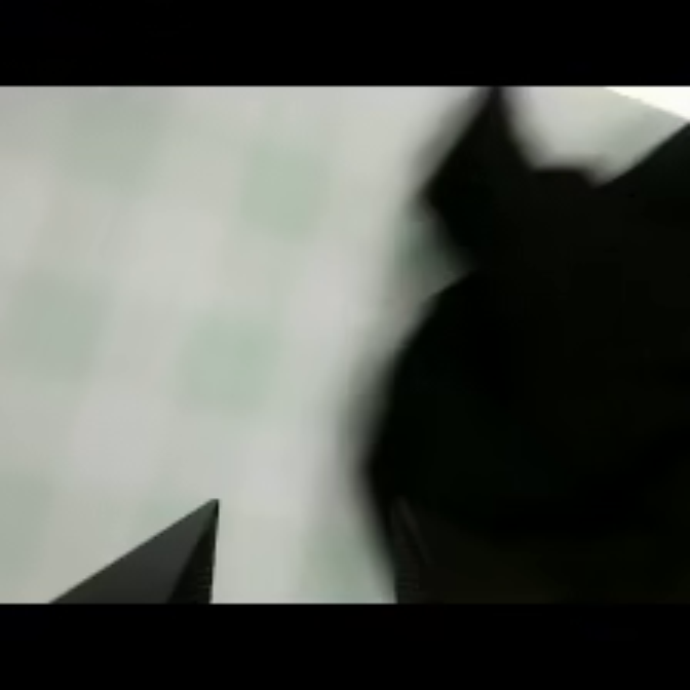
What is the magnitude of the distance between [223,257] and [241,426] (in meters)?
0.083

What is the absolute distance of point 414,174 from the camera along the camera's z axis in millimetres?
365

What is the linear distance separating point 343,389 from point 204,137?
141 millimetres

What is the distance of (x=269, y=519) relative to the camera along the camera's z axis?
0.342 metres

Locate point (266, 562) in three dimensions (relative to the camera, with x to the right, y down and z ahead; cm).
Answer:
(-1.6, 8.6, 34.0)

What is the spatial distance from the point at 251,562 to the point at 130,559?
0.195 meters

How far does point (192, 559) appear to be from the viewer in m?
0.159

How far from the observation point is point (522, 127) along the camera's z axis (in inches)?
15.05

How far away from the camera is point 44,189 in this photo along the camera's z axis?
326mm

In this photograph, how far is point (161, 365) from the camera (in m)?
0.334

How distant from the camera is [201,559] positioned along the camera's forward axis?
0.557ft

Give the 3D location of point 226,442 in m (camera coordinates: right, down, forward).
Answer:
(-0.035, 0.028, 0.339)

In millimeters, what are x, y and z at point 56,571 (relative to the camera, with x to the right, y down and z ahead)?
(-110, 85, 319)

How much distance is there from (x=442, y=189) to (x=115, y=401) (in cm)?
19.6

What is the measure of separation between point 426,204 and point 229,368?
13.3 cm

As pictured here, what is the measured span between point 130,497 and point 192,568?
0.584 feet

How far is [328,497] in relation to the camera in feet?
1.141

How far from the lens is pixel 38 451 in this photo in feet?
1.053
